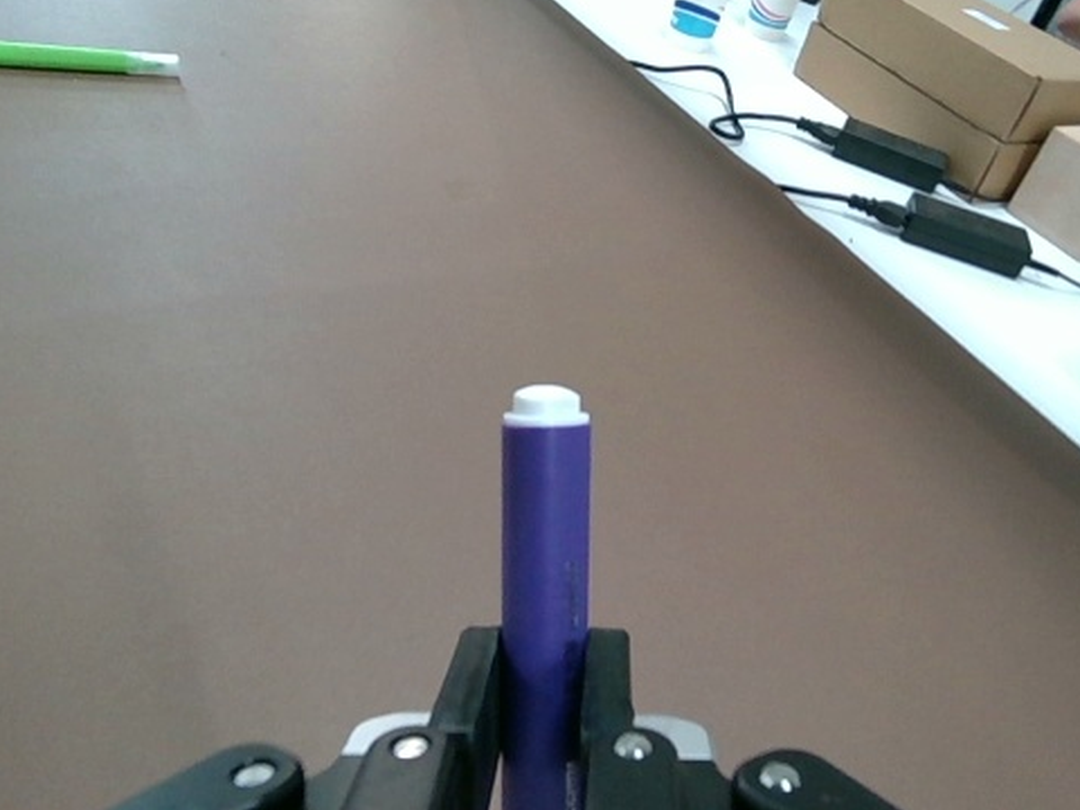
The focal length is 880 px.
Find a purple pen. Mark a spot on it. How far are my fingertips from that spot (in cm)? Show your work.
Where the fingertips would meet: at (541, 683), depth ≈ 16.4 cm
Purple pen: at (547, 428), depth ≈ 15.1 cm
Ahead = object depth - fingertip depth = 15.1 - 16.4 = -1.3 cm
Right of the fingertips ≈ 0.2 cm
Down from the fingertips ≈ -4.9 cm
Straight-line distance = √(ahead² + right² + down²) = √((-1.3)² + 0.2² + (-4.9)²) = 5.1 cm
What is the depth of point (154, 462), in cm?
38.0
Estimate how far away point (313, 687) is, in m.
0.322
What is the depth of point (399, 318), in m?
0.492
